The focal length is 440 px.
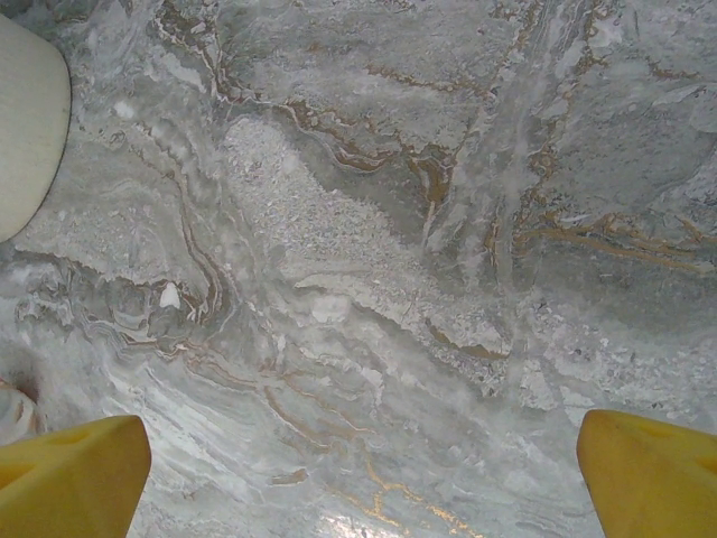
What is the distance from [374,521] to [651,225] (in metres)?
0.175

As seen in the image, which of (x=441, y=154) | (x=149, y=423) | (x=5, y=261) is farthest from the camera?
(x=5, y=261)

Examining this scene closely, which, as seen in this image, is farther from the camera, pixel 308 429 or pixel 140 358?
pixel 140 358

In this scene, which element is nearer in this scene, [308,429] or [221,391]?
[308,429]

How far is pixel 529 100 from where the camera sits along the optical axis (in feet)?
0.642

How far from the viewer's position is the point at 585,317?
0.172 meters

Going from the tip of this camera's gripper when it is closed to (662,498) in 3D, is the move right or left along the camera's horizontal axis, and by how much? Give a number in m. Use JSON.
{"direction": "right", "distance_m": 0.048}

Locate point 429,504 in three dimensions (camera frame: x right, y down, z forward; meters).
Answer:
(0.031, 0.104, 0.192)

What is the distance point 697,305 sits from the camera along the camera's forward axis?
6.10 inches

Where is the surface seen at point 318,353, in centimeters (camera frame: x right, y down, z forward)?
(-2.2, 4.5, 23.3)

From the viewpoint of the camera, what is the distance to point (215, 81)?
0.309m

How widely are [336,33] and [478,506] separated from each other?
0.853 ft

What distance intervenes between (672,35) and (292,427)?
0.246 meters

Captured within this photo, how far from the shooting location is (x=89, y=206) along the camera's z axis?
0.371 m

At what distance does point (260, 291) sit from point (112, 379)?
0.154 meters

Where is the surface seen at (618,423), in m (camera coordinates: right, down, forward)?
(0.049, 0.029, 0.082)

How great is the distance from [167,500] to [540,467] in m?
0.229

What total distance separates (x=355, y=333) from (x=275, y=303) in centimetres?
5.7

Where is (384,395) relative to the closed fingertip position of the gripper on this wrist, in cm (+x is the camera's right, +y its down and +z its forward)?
(1.1, 2.5, 11.7)

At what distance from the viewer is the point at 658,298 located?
161 mm

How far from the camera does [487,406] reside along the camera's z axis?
0.611ft

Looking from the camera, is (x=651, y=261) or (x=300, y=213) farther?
(x=300, y=213)

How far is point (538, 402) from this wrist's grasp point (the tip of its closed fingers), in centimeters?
11.1

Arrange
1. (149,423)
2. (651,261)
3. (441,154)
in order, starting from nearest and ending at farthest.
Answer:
(651,261) → (441,154) → (149,423)

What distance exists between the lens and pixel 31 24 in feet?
1.593

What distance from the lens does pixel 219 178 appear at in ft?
0.959

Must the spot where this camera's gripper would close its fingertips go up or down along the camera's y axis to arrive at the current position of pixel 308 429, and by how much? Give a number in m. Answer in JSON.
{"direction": "down", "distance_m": 0.049}
